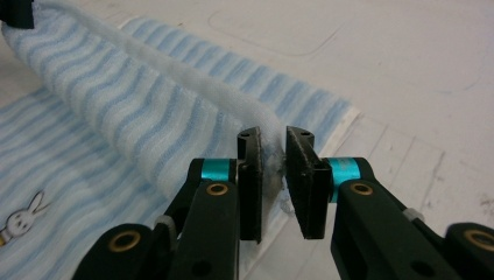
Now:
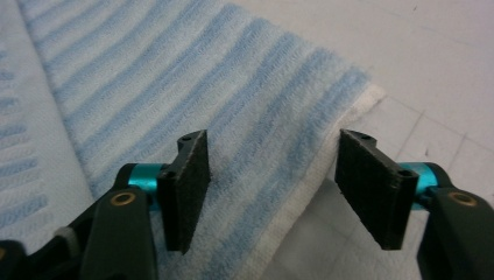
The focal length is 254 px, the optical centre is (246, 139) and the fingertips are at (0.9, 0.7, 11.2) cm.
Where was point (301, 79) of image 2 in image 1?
[310, 107]
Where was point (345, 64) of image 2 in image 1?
[335, 97]
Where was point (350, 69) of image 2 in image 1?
[338, 100]
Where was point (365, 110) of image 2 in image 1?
[349, 123]
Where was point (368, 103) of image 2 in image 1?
[351, 118]
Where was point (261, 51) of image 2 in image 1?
[284, 91]
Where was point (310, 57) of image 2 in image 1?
[314, 94]
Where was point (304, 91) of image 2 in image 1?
[313, 115]
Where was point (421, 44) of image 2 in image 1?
[384, 85]
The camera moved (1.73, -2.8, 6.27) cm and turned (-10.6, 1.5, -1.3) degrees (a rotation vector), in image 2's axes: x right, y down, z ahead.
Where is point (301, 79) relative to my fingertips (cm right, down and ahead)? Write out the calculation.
Same point in image 1: (310, 107)
Lens distortion: small
With the camera's turn undone = (310, 107) rotated by (10.6, -1.5, 1.3) degrees = (307, 59)
Disparity in y = 59 - 79 = -20 px
Pixels from centre = 59 - 139 = -80 px
Depth = (focal length * move down - pixels from centre * move ahead) / disparity = (254 * (-2.8) - (-80) * 6.27) / (-20) = (-711.2 - (-501.6)) / (-20) = -209.6 / (-20) = 10.5 cm
Right of the camera = (x - centre x) * depth / focal length = (301 - 246) * 10.5 / 254 = 2.3 cm
Down from the camera = (y - centre y) * depth / focal length = (79 - 139) * 10.5 / 254 = -2.5 cm
From the fingertips = (right, down, depth) - fingertips = (2.3, -2.5, 10.5) - (0.9, 0.7, 11.2) = (1.4, -3.2, -0.7) cm
Would closing now pinch that exact spot? no
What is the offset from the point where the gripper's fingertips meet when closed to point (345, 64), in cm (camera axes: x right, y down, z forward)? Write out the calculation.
Same point in image 1: (335, 97)
Lens distortion: small
With the camera's turn undone = (335, 97) rotated by (10.6, -1.5, 1.3) degrees = (333, 49)
Disparity in y = 49 - 64 = -15 px
Pixels from centre = 49 - 139 = -90 px
Depth = (focal length * move down - pixels from centre * move ahead) / disparity = (254 * (-2.8) - (-90) * 6.27) / (-15) = (-711.2 - (-564.3)) / (-15) = -146.9 / (-15) = 9.8 cm
Right of the camera = (x - centre x) * depth / focal length = (345 - 246) * 9.8 / 254 = 3.8 cm
Down from the camera = (y - centre y) * depth / focal length = (64 - 139) * 9.8 / 254 = -2.9 cm
From the fingertips = (right, down, depth) - fingertips = (3.8, -2.9, 9.8) - (0.9, 0.7, 11.2) = (2.9, -3.6, -1.4) cm
Would closing now pinch that exact spot? no
